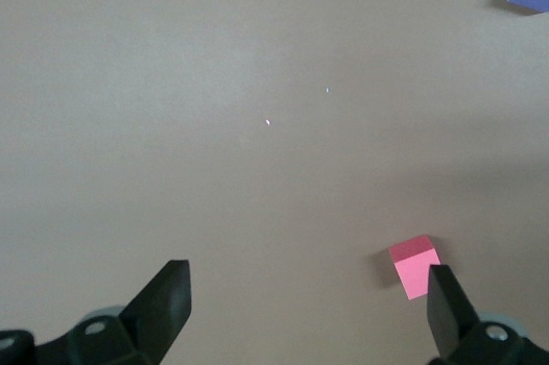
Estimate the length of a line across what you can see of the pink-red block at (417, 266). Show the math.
Actual size ≈ 6.0 cm
Edges: (398, 274), (438, 259)
Size in the image = √((438 - 398)² + (274 - 259)²) = 43 px
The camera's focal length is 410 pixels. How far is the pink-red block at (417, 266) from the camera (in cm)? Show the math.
Depth = focal length · actual size / size in the image = 410 · 6.0 / 43 = 57.2 cm
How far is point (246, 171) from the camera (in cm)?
61.0
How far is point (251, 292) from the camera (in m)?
0.63
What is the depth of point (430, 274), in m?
0.15
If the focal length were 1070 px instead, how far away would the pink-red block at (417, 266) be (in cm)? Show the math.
Depth = focal length · actual size / size in the image = 1070 · 6.0 / 43 = 149.3 cm
